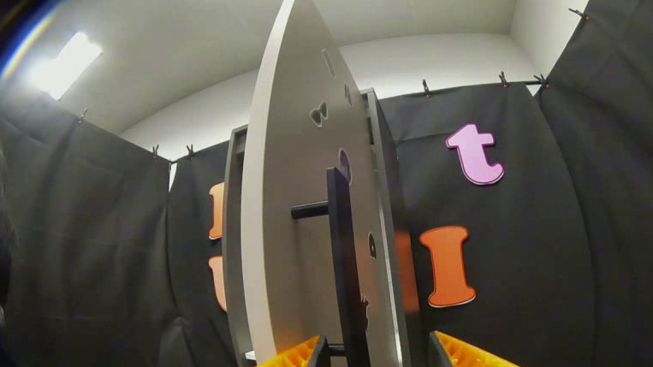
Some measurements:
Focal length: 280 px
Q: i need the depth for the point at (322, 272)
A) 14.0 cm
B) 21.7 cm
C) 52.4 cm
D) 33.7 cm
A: B)
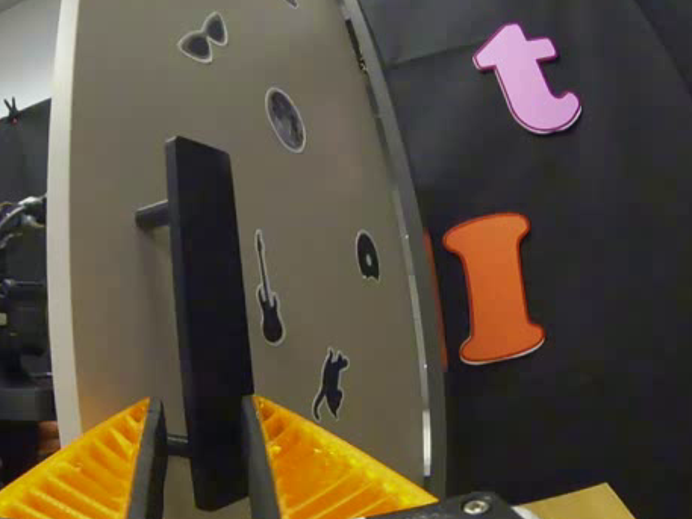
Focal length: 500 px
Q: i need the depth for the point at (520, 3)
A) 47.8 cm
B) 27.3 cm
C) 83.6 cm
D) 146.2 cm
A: C)
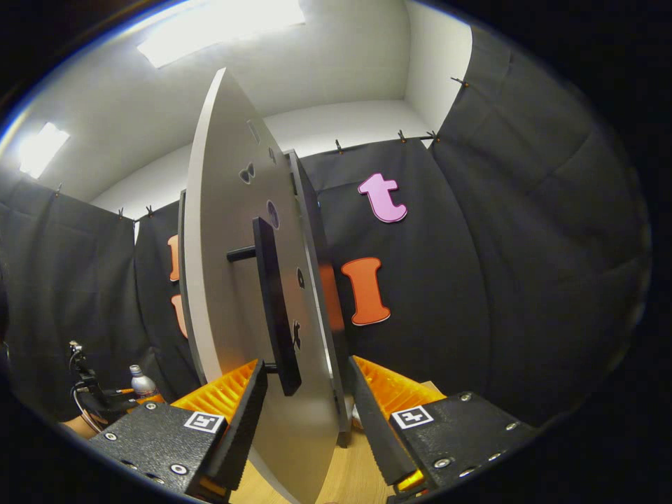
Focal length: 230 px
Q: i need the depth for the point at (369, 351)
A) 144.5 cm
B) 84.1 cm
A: B)
